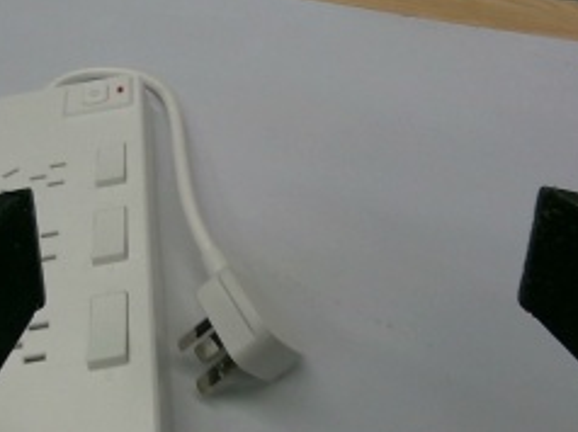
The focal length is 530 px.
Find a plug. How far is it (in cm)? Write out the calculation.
Position in the image: (234, 343)
Edge pixels: (200, 291), (250, 374)
Span in the image = √((250 - 200)² + (374 - 291)²) = 97 px
True span ≈ 3.3 cm
Distance from the camera = focal length × true span / span in the image = 530 × 3.3 / 97 = 18.0 cm
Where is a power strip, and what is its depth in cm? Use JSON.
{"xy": [71, 408], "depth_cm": 16.9}
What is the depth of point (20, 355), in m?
0.184
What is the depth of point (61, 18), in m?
0.422
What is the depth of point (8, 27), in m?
0.420
